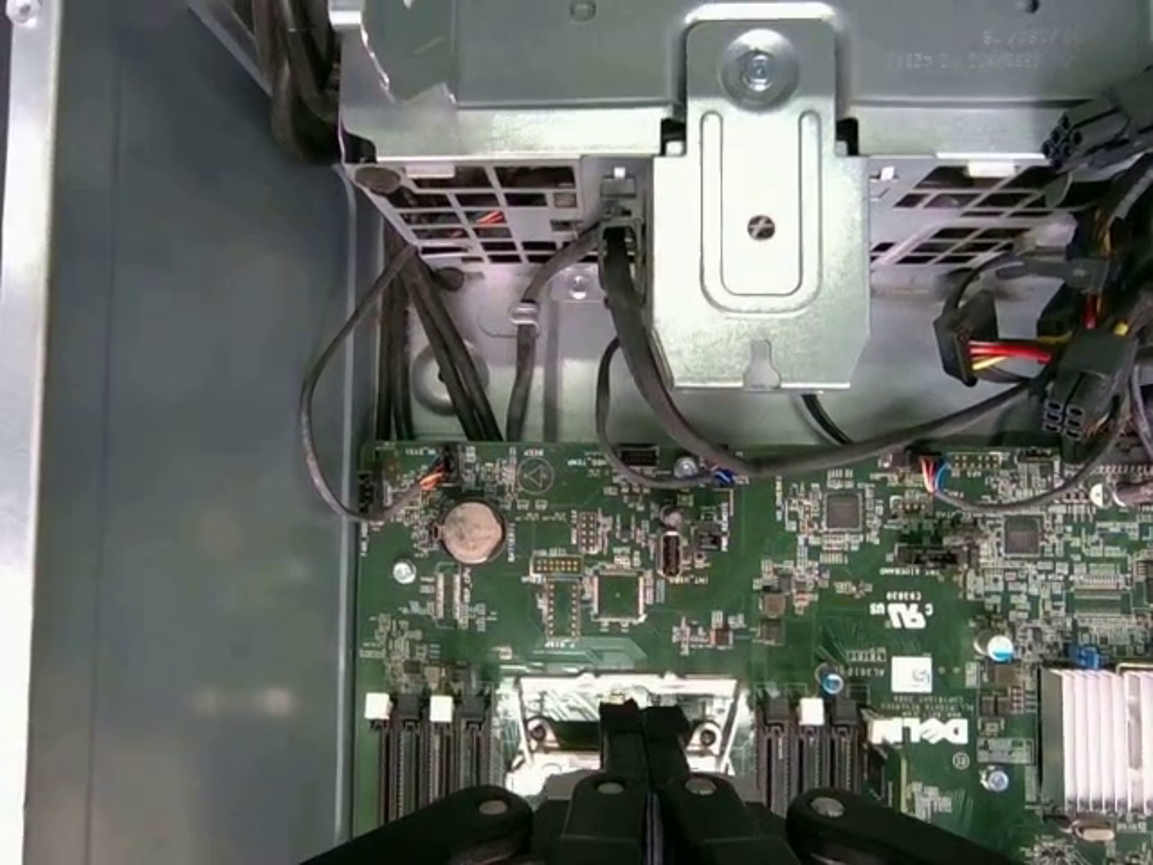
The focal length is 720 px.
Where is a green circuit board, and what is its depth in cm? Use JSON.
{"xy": [717, 602], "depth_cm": 23.6}
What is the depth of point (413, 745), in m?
0.23
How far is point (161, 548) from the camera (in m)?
0.14
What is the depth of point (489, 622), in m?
0.24
